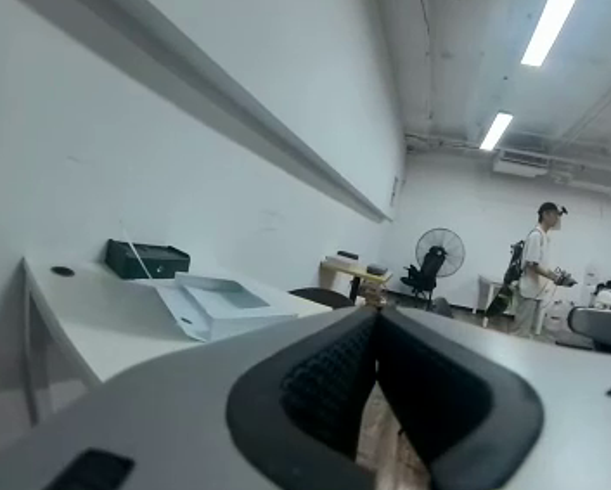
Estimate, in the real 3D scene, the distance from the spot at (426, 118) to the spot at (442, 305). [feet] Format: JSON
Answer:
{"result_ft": 10.9}
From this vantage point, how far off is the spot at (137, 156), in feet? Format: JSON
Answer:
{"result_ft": 2.6}
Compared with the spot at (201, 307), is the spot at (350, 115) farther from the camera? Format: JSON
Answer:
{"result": true}
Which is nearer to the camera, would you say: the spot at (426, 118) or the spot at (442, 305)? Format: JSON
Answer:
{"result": "spot at (442, 305)"}
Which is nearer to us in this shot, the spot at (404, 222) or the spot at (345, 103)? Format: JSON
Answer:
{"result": "spot at (345, 103)"}
